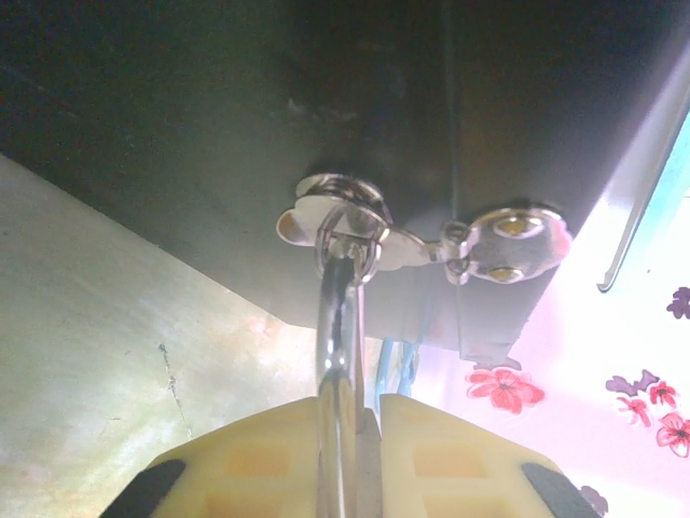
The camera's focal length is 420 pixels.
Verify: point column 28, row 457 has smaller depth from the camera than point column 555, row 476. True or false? False
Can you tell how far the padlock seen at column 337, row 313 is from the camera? Approximately 0.055 m
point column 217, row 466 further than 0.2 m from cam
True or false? False
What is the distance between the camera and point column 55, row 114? Approximately 0.051 m
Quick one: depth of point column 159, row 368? Approximately 0.110 m
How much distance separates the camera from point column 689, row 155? Approximately 0.227 m
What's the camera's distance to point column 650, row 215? Approximately 0.256 m
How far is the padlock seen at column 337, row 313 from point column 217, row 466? Approximately 0.030 m
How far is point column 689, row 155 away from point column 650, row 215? Approximately 0.041 m
